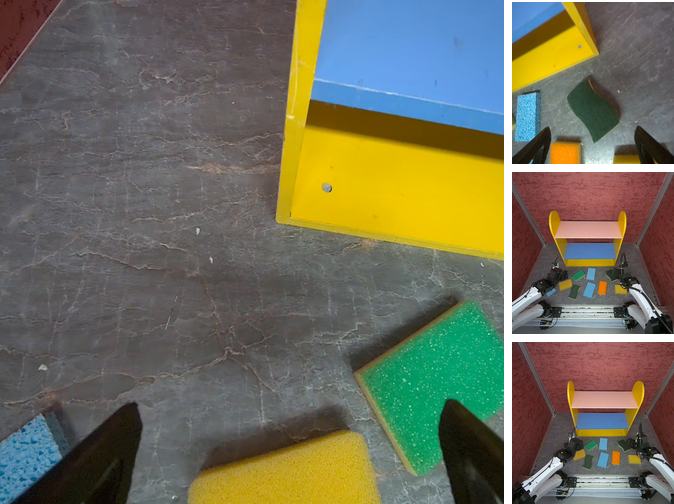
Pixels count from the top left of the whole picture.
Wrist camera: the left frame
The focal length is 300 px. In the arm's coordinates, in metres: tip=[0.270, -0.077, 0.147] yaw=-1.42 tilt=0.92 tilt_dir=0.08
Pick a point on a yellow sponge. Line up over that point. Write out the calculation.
Yellow sponge: pixel (287, 477)
Where the gripper would land: (268, 411)
Gap right in the image ≈ 0.010 m
Gap up in the image ≈ -0.033 m
Image right, in the arm's axes = (cos(yaw), sin(yaw)) = (cos(-1.42), sin(-1.42)) = (0.150, -0.989)
Image up, in the arm's axes = (-sin(yaw), cos(yaw)) = (0.989, 0.150)
Move = gap right · image right + gap up · image up = 0.010 · (0.150, -0.989) + (-0.033) · (0.989, 0.150) = (-0.031, -0.015) m
Goal = tip + move = (0.270, -0.077) + (-0.031, -0.015) = (0.239, -0.092) m
Distance to move = √((-0.031)² + (-0.015)²) = 0.034 m
Lined up already (within 0.02 m)? 0.034 ≥ 0.02, so no
